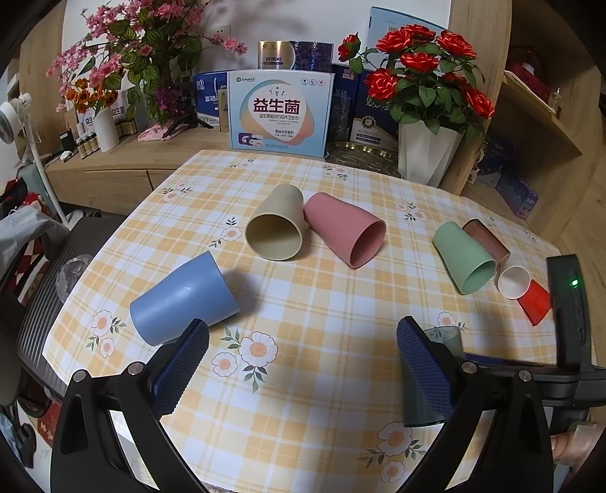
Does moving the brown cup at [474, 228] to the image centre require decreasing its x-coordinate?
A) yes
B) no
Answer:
A)
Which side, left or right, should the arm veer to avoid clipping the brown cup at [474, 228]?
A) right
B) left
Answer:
B)
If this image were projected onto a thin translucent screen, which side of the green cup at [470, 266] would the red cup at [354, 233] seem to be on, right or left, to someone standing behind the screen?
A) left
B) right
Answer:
B)
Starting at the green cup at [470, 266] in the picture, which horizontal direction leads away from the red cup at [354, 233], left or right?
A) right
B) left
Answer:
A)
